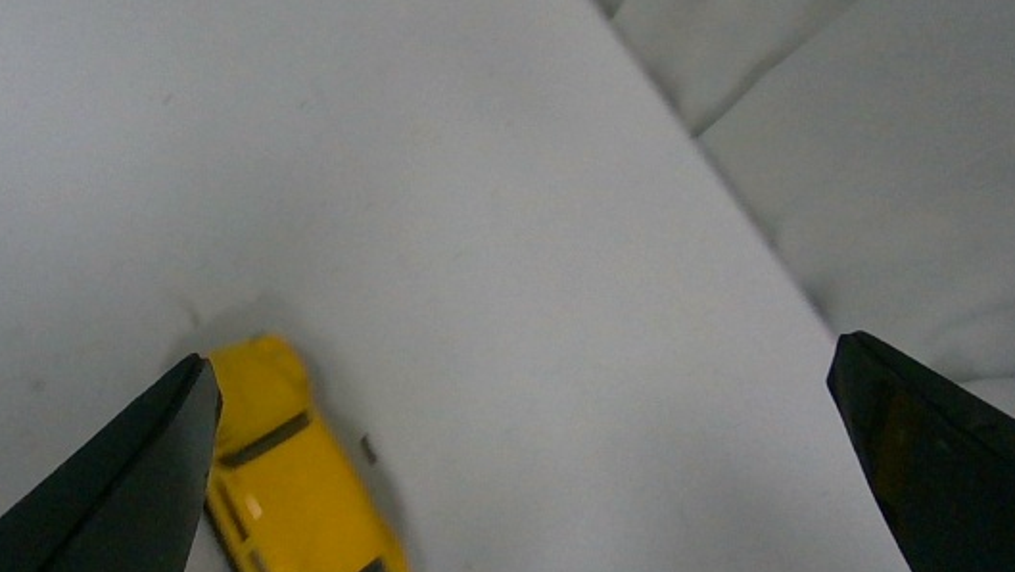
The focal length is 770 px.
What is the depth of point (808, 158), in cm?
32.9
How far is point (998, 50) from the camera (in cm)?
23.8
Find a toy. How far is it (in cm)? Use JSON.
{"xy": [296, 505], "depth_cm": 21.3}
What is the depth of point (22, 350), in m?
0.256
